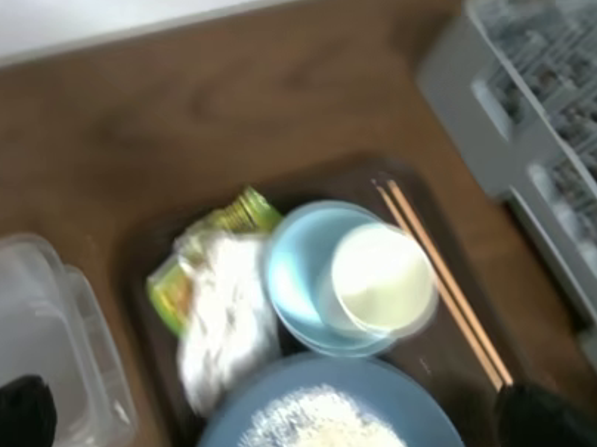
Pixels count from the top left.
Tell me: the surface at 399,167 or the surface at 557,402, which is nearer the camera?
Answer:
The surface at 557,402.
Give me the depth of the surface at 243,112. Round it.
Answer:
47 cm.
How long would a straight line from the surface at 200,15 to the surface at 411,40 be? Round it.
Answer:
24 cm.
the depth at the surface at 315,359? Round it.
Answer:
34 cm.
